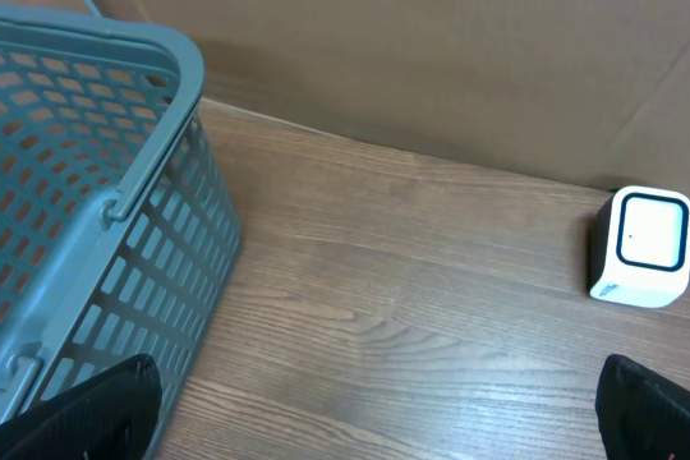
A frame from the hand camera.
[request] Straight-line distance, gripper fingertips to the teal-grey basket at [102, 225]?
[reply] 0.257 meters
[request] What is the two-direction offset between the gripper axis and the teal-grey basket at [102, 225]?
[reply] 0.180 meters left, then 0.046 meters down
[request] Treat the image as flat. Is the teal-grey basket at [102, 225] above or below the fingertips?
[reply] above
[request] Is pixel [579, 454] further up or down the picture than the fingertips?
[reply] down
